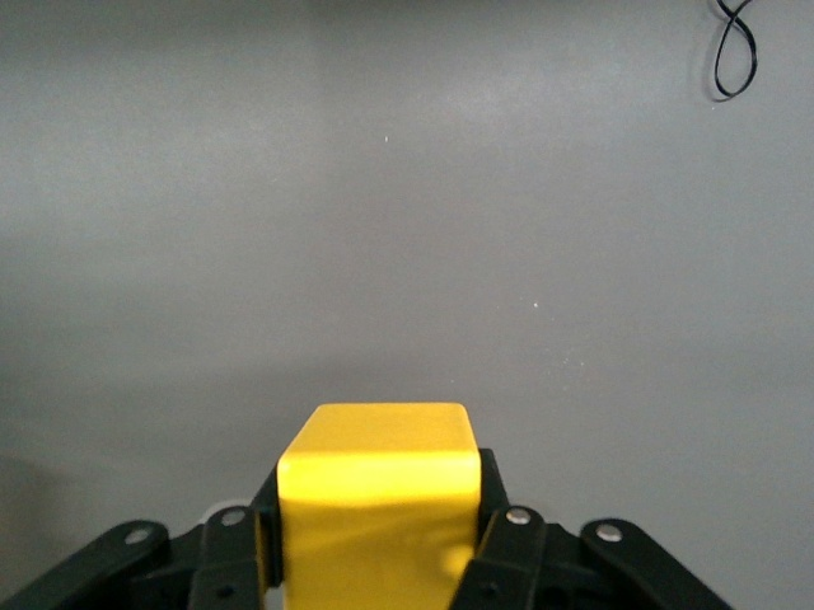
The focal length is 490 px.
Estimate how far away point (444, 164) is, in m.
0.510
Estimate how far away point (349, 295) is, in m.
0.543
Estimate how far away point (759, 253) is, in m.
0.517
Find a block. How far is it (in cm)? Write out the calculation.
Location: (377, 470)
Endpoints: (279, 506), (480, 506)
Size in pixels = 480 - 279 = 201 px
Actual size ≈ 5.1 cm
Distance = focal length · actual size / size in pixels = 490 · 5.1 / 201 = 12.4 cm
